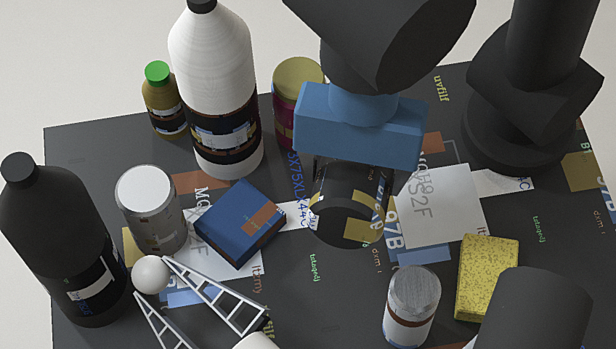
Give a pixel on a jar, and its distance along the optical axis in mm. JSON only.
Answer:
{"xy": [349, 203], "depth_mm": 826}

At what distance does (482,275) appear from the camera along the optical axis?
1.017 m

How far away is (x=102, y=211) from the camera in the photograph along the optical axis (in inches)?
43.47

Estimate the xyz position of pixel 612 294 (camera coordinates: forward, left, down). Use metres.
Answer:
(1.043, -0.357, 0.140)

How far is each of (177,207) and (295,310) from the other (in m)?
0.183

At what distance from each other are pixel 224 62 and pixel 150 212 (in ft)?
0.614

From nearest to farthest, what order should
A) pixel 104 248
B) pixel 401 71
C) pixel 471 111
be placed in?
pixel 401 71, pixel 104 248, pixel 471 111

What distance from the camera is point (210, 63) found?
91.0cm

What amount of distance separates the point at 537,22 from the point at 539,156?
0.249 metres

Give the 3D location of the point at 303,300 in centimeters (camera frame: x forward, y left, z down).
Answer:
(104.5, 0.6, 14.8)

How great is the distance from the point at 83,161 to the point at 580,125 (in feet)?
2.112

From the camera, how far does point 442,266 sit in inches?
41.84

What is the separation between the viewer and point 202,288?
88.8cm

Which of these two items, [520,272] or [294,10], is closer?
[520,272]

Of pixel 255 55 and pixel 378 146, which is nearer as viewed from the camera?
pixel 378 146

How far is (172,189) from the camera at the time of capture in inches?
38.66

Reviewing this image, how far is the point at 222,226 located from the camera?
105.8 centimetres

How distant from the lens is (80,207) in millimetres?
839

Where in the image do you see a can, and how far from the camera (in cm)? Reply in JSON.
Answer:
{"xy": [152, 210], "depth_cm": 96.8}
